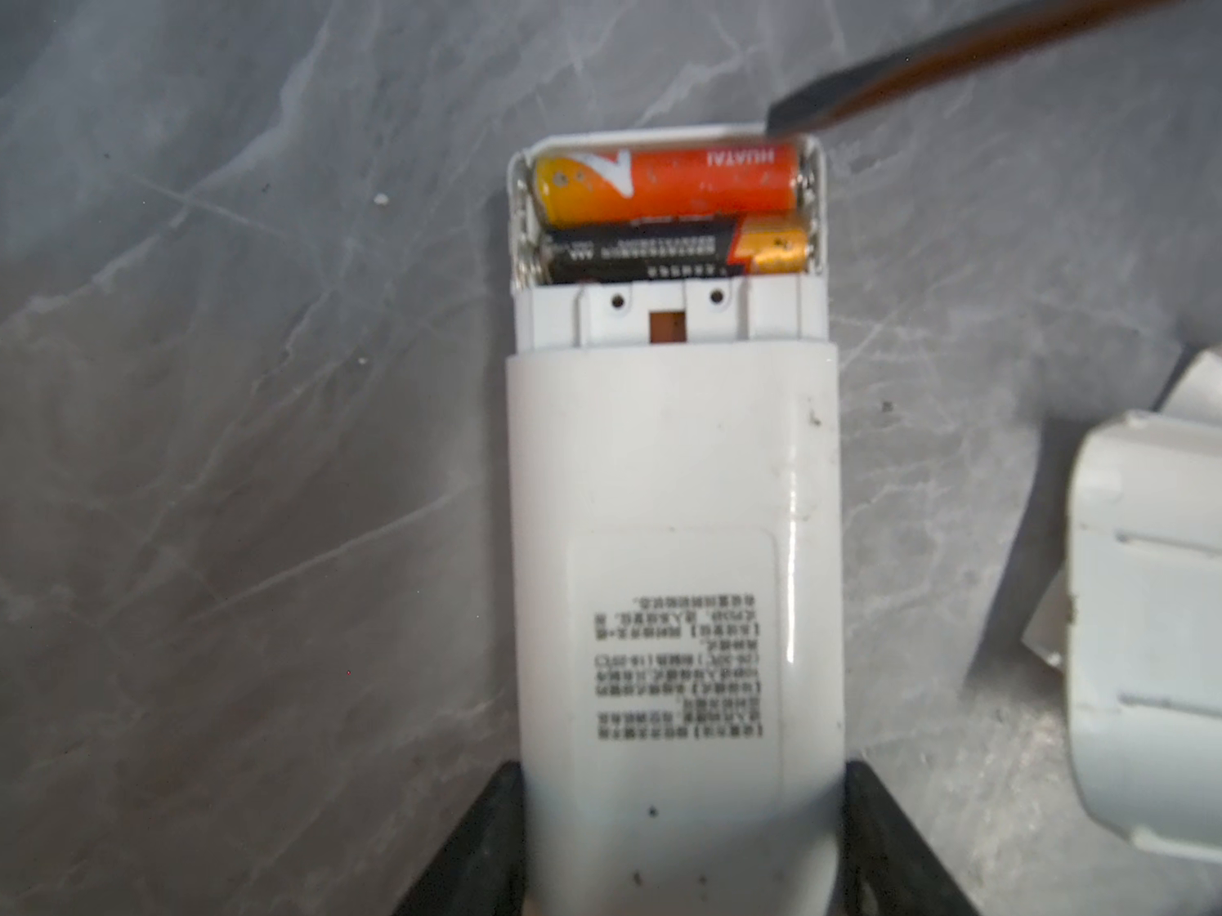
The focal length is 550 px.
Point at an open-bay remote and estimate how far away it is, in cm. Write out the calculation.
Pixel: (674, 528)
Endpoints: (513, 547), (841, 540)
Apparent span = √((841 - 513)² + (547 - 540)²) = 328 px
Actual span ≈ 5.2 cm
Distance from the camera = focal length · actual span / apparent span = 550 · 5.2 / 328 = 8.7 cm
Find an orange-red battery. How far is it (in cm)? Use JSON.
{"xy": [668, 181], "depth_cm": 8.8}
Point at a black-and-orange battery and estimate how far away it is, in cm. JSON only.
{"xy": [641, 249], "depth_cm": 8.8}
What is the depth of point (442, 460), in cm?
10.8
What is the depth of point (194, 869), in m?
0.118
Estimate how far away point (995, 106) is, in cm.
9.4
